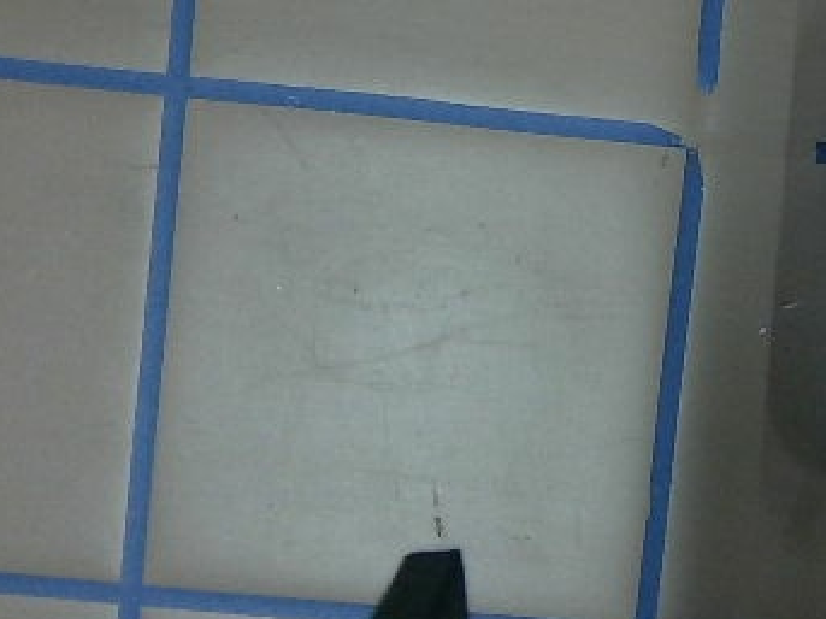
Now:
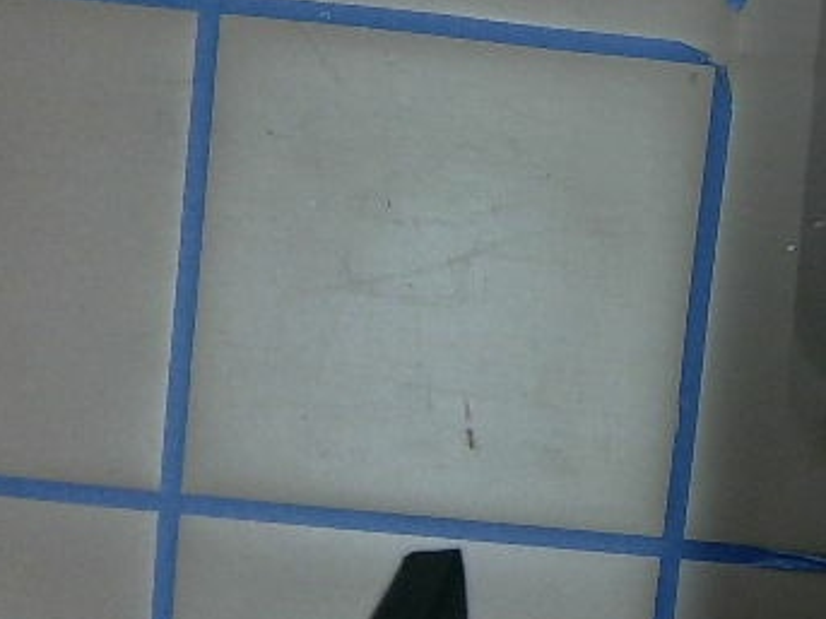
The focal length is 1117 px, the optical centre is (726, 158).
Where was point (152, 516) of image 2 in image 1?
[113, 609]
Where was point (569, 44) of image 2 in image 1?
[539, 127]
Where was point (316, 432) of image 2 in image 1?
[281, 521]
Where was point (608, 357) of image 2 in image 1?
[578, 443]
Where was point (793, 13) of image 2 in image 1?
[764, 95]
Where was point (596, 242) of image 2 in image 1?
[566, 326]
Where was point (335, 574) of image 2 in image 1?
out of view
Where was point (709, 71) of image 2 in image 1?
[680, 153]
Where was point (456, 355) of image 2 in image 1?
[424, 441]
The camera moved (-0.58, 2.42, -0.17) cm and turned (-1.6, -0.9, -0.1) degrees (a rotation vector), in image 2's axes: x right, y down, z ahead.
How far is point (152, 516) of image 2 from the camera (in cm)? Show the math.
Same point in image 1: (113, 609)
Lens distortion: small
With the camera's turn undone = (113, 609) rotated by (1.6, 0.9, 0.1) degrees = (141, 568)
Disparity in y = 568 - 516 = 52 px
Pixels from centre = 568 - 158 = 410 px
Depth = (focal length * move down - pixels from centre * move ahead) / disparity = (1117 * 2.42 - 410 * (-0.17)) / 52 = (2703.14 - (-69.7)) / 52 = 2772.84 / 52 = 53.3 cm
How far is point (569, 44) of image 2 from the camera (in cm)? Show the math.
Same point in image 1: (539, 127)
Lens distortion: small
With the camera's turn undone = (539, 127) rotated by (1.6, 0.9, 0.1) degrees = (557, 96)
Disparity in y = 96 - 44 = 52 px
Pixels from centre = 96 - 158 = -62 px
Depth = (focal length * move down - pixels from centre * move ahead) / disparity = (1117 * 2.42 - (-62) * (-0.17)) / 52 = (2703.14 - 10.54) / 52 = 2692.6 / 52 = 51.8 cm
